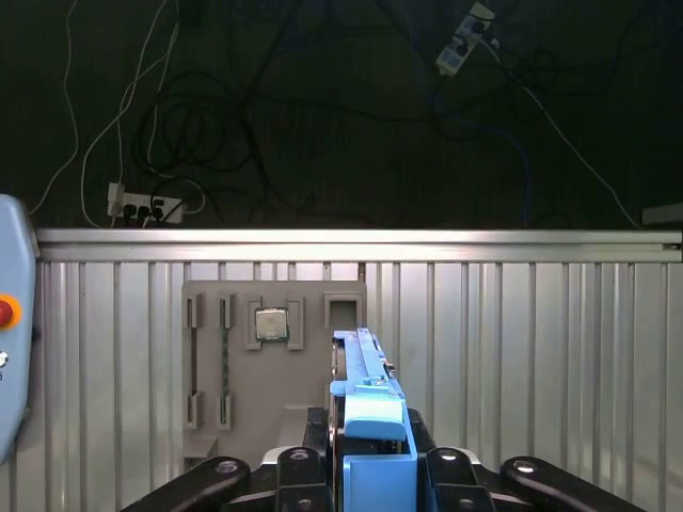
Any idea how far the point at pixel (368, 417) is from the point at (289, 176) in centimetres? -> around 123.2cm
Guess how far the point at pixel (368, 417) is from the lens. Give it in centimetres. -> around 12.5cm
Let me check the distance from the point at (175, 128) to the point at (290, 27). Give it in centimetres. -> around 47.4cm
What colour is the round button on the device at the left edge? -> The round button is red.
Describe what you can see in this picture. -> A blue and black gripper reaches over a ribbed metal surface holding a grey plastic fixture with a small square piece in it, while power strips and tangled cables lie on the dark floor beyond.
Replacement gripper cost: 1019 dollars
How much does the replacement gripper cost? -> The replacement gripper costs 1019 dollars.
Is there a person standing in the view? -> No, there is no person in view.
